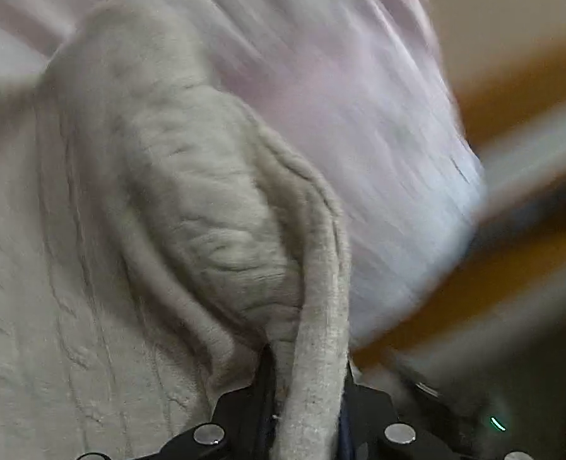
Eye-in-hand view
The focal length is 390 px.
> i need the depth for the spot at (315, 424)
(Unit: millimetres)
Depth: 76 millimetres.
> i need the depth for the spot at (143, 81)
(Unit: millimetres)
Depth: 136 millimetres.
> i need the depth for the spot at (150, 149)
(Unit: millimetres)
Depth: 129 millimetres.
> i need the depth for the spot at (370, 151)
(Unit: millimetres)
Depth: 363 millimetres.
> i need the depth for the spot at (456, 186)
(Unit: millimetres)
Depth: 458 millimetres.
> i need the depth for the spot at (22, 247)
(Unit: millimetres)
Depth: 131 millimetres.
